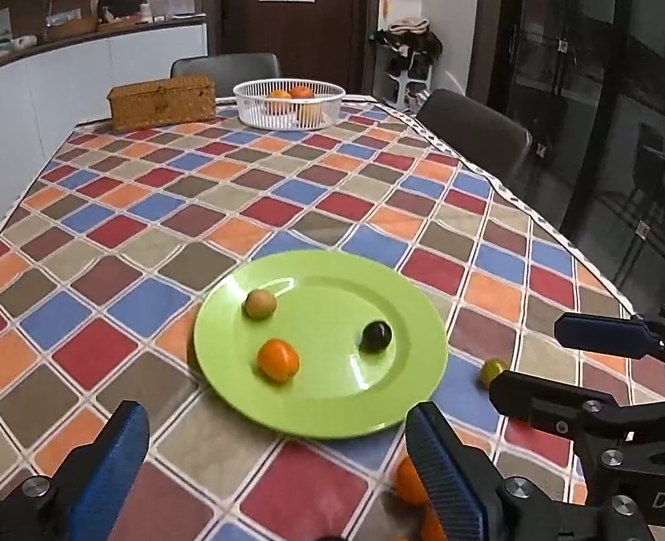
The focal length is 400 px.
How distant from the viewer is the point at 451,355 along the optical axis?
0.360 meters

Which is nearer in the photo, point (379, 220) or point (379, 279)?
point (379, 279)

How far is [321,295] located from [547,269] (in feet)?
1.073

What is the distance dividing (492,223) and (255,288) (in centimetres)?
39.3

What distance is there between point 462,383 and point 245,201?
0.385 m

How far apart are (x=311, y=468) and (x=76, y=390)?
20.8 cm

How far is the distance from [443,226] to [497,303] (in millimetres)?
164

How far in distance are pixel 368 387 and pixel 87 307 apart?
0.962ft

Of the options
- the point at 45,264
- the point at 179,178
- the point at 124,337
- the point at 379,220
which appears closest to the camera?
the point at 124,337

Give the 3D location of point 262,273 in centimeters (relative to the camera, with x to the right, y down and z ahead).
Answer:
(-7.0, 0.3, 40.2)

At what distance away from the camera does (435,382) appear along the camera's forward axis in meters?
0.308

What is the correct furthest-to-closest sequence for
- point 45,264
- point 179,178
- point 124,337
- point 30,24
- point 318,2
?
point 318,2 → point 30,24 → point 179,178 → point 45,264 → point 124,337

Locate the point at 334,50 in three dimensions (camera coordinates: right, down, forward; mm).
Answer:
(50, -1383, 2271)

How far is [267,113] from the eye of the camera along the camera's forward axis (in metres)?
0.824

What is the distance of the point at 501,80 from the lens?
1.761m

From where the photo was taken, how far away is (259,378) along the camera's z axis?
1.010ft

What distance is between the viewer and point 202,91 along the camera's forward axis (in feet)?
2.791

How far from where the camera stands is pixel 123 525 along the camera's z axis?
20.1 cm

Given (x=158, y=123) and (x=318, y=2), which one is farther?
(x=318, y=2)

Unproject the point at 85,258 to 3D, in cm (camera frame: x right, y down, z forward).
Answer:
(-30.1, -2.0, 42.9)

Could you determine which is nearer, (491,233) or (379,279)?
(379,279)

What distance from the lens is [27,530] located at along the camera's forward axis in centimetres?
4.9

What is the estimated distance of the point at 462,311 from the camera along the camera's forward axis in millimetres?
413
